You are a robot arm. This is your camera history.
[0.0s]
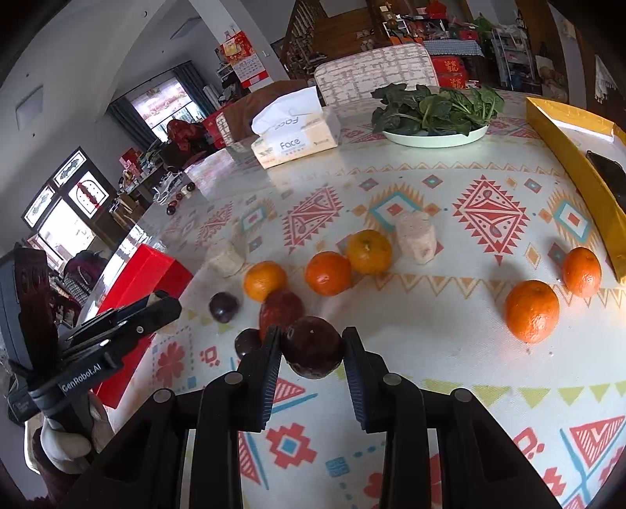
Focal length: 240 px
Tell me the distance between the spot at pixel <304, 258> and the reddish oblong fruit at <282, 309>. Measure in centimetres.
~7.3 cm.
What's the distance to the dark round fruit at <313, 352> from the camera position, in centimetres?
~10.3 cm.
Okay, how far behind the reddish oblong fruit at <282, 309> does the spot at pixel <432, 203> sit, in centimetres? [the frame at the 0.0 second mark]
~3.3 cm.
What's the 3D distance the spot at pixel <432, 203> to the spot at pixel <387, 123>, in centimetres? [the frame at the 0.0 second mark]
~15.2 cm.
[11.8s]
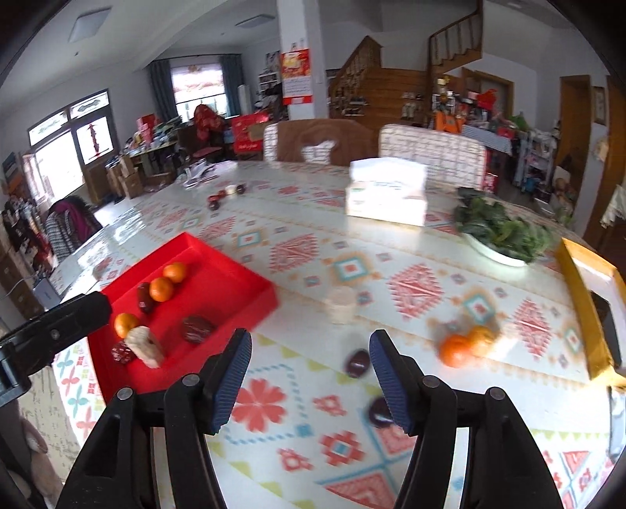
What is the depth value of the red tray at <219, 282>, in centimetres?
~32.3 cm.
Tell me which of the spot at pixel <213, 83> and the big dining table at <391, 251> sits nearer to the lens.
The big dining table at <391, 251>.
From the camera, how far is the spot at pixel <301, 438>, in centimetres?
~16.8 cm.
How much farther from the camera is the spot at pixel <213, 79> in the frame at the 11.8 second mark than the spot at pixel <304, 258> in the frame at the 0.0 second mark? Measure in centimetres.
442.4 cm.
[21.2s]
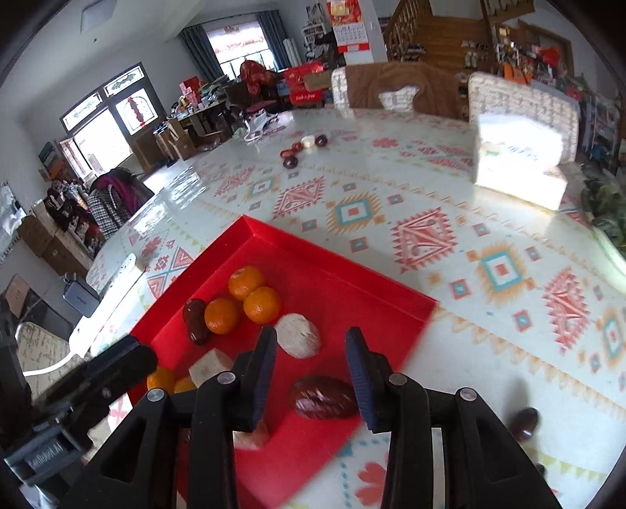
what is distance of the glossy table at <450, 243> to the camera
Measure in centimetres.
~22.0 cm.
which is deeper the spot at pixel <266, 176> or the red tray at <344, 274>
The spot at pixel <266, 176>.
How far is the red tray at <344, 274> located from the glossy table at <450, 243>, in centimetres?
~12.0 cm.
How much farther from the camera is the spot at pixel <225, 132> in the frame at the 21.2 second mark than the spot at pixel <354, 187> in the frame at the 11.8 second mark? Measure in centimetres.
282.6 cm.
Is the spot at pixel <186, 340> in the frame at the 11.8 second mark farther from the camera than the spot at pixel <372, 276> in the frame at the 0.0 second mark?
Yes.
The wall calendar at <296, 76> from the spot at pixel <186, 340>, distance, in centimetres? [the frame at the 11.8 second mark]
~280.5 cm.
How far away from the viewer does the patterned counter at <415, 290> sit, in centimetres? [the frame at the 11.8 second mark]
~28.6 cm.
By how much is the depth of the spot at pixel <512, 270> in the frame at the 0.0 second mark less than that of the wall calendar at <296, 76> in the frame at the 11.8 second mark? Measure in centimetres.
186.8 cm.
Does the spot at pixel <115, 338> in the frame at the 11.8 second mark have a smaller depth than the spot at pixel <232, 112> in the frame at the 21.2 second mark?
Yes.
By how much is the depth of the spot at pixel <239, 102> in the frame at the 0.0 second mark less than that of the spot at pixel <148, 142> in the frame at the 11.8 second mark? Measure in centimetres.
223.6 cm.
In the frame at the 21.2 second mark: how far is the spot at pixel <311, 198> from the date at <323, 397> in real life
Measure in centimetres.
~26.4 cm.
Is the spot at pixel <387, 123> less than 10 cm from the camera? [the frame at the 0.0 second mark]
No.
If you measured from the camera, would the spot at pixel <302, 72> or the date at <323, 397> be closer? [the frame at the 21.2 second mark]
The date at <323, 397>.
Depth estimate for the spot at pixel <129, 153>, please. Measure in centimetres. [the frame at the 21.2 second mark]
~326.6 cm.
